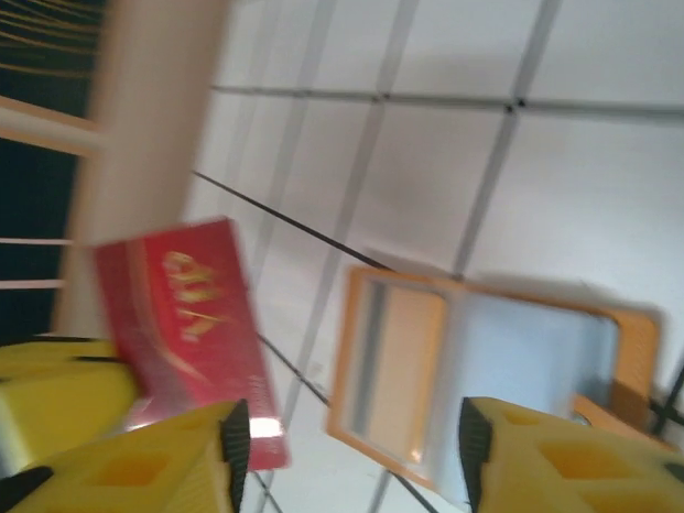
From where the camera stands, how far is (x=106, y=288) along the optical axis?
0.145 m

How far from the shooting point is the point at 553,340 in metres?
0.170

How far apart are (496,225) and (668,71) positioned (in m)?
0.085

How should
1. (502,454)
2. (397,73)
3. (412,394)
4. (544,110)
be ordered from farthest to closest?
(397,73) → (412,394) → (544,110) → (502,454)

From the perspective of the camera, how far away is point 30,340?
173mm

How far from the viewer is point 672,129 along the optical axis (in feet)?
0.509

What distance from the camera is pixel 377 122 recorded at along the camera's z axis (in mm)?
281

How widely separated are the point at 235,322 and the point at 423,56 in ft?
0.650

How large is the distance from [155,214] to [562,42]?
50.7cm

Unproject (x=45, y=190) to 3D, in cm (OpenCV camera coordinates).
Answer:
(-34.2, -7.5, 50.0)

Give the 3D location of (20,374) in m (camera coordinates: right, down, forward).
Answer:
(-0.102, 0.037, 0.136)

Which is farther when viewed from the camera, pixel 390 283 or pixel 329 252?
pixel 329 252

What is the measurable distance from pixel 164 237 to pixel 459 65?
18.1 cm

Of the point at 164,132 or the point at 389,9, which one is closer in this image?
the point at 389,9

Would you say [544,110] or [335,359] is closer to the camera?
[544,110]

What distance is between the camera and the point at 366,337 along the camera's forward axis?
0.809 feet

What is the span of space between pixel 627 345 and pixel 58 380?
0.630ft

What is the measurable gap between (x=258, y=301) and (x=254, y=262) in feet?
0.117

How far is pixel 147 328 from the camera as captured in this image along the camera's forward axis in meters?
0.143

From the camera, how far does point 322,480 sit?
0.924ft

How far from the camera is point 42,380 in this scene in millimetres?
133

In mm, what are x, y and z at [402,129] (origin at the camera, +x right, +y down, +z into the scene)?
(36, -76, 262)

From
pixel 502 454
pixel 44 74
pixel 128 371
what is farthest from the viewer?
pixel 44 74
